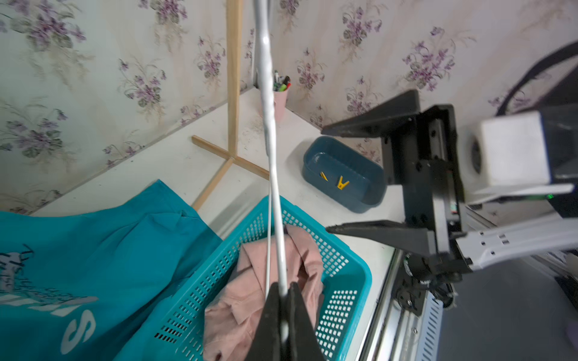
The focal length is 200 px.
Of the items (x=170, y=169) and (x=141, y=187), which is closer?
(x=141, y=187)

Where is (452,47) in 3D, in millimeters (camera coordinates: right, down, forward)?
(406, -296, 491)

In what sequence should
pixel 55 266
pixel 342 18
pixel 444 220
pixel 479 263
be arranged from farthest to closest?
pixel 342 18
pixel 479 263
pixel 55 266
pixel 444 220

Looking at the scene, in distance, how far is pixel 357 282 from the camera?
1.301ft

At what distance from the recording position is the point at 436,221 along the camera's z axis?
157 millimetres

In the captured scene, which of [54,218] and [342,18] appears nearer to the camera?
[54,218]

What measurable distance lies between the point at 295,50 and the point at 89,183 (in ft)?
2.334

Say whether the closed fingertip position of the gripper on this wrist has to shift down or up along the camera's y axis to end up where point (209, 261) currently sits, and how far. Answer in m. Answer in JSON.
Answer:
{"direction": "down", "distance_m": 0.085}

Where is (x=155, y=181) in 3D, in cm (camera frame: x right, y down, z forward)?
(-33.7, 0.9, 52.3)

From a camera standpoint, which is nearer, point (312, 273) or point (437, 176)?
point (437, 176)

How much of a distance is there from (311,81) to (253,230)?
570mm

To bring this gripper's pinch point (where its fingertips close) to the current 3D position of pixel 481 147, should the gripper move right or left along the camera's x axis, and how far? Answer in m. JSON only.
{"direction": "right", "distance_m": 0.098}

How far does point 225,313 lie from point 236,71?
1.367 ft

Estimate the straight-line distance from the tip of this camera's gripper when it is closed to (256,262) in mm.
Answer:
297

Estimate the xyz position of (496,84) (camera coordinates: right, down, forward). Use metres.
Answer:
(0.503, -0.210, 0.481)

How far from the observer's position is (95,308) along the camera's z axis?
0.211m

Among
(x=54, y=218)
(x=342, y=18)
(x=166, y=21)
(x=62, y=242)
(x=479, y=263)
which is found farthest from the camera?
(x=342, y=18)

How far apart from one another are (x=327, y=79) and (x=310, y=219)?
0.506 m

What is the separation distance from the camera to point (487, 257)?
0.364 metres

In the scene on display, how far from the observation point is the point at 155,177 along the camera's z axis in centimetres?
53.2

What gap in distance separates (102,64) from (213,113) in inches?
12.06

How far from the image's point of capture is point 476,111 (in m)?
0.531

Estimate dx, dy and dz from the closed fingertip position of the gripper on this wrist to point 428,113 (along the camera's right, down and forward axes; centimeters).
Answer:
(12.2, -10.2, 7.7)

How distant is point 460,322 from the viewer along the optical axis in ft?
1.560

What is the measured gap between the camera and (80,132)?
0.462 meters

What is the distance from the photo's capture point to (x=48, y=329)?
0.162 m

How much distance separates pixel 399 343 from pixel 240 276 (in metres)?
0.367
